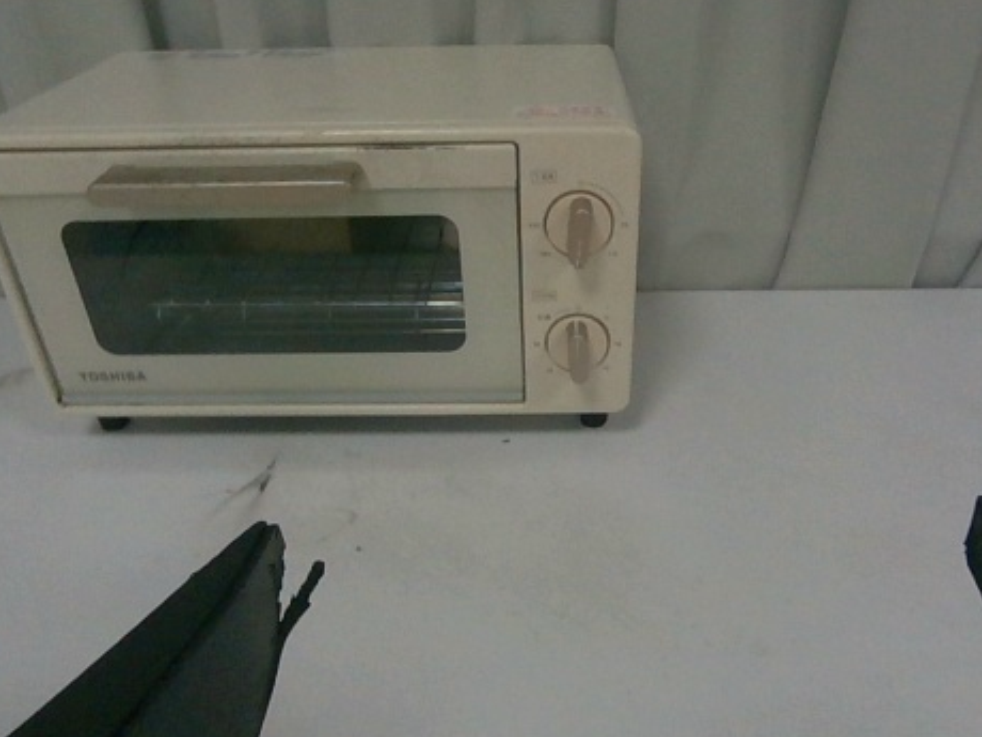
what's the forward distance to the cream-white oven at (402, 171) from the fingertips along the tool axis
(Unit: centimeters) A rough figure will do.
33 cm.
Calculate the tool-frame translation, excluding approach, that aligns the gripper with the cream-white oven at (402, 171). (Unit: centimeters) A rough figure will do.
Left by 7 cm; down by 7 cm.
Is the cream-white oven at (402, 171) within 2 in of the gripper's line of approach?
No.
